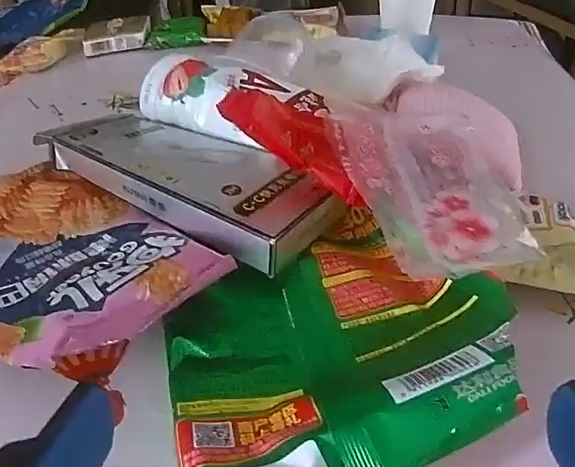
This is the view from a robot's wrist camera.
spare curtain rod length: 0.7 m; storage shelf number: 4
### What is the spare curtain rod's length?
0.7 m

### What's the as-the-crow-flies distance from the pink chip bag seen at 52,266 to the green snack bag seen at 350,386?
approx. 18.2 cm

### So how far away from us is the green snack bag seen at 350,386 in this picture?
approx. 21.5 cm

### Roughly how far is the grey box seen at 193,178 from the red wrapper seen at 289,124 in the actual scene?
approx. 6.2 cm

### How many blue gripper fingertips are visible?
Two blue gripper fingertips are visible.

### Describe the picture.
A pile of snack bags, a silver box, a white cylindrical container and plastic wrappers lies on a pale pinkish table, with more packages in the background.

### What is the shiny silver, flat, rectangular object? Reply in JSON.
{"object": "box"}

